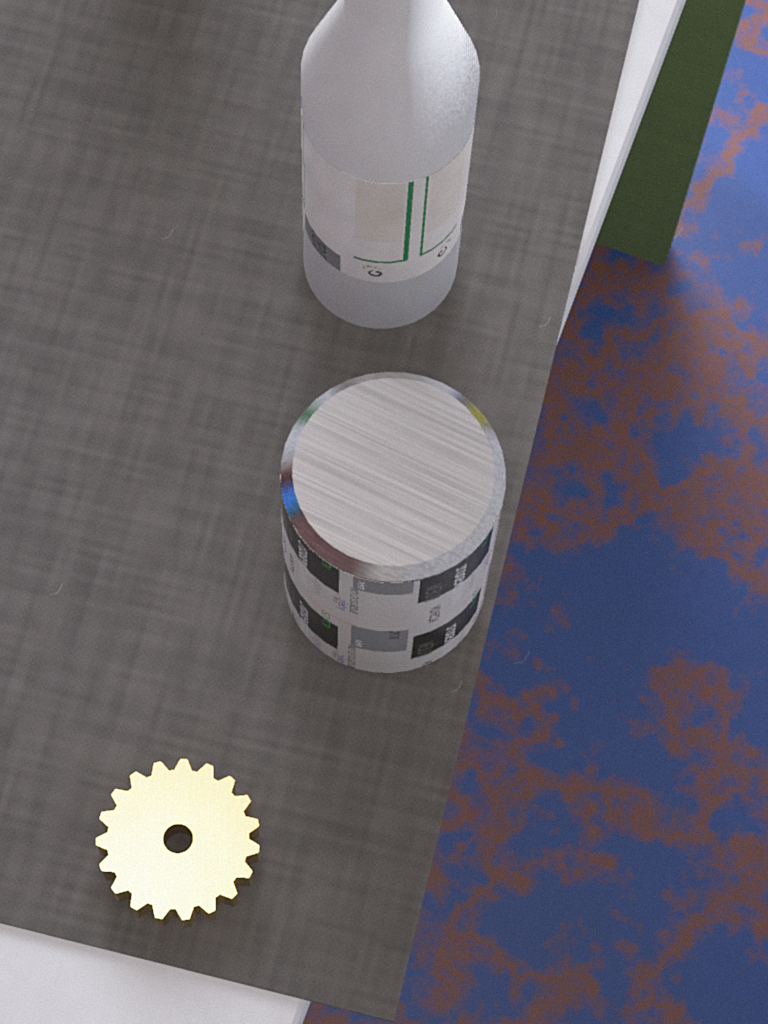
what depth is the surface at (124, 827) at
Answer:
0.814 m
What's the camera depth reading for the can @ (389, 520)?
Answer:
0.756 m
If I'm looking through this camera, how far away is the gear @ (187, 871)?
Answer:
0.809 m
Say which is more distant from the camera: the surface at (699, 495) or the surface at (118, 495).
Answer:
The surface at (699, 495)
What is the Euclidean distance between the can @ (389, 520) and the surface at (118, 495)?
Answer:
0.156 m
